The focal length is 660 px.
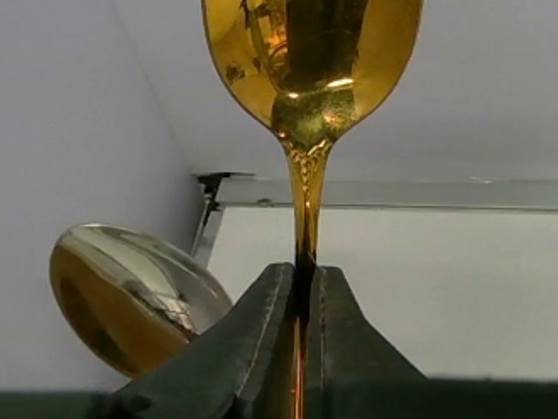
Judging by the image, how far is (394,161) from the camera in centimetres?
41.5

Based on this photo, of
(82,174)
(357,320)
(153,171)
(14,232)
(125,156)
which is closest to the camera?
(357,320)

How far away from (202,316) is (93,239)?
33 millimetres

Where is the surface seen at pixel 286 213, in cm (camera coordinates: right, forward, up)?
(0.5, 41.5, -0.3)

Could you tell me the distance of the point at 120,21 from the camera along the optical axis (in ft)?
1.233

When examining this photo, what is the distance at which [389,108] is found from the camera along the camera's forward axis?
384 mm

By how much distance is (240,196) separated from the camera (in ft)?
1.462

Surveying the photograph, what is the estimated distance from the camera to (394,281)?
1.204 ft

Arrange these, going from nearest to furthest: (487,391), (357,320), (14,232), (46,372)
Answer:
(487,391), (357,320), (14,232), (46,372)

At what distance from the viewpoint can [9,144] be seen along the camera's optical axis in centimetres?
29.5

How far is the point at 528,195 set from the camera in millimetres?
384

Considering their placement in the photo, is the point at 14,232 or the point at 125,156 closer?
the point at 14,232

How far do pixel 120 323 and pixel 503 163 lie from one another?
0.956 ft

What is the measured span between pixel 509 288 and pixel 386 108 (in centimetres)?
12.4

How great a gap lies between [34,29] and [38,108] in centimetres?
3.6

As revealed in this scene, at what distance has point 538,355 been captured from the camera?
320 mm

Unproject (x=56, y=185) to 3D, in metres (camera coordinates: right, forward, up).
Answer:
(-0.107, 0.326, 0.012)

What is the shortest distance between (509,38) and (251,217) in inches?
7.39

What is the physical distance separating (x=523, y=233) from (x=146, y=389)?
323 millimetres

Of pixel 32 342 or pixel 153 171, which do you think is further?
pixel 153 171

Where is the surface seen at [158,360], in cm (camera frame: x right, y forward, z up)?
(-3.0, 16.8, -3.8)

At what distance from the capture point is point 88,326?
0.575 feet

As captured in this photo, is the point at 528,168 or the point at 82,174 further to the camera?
the point at 528,168
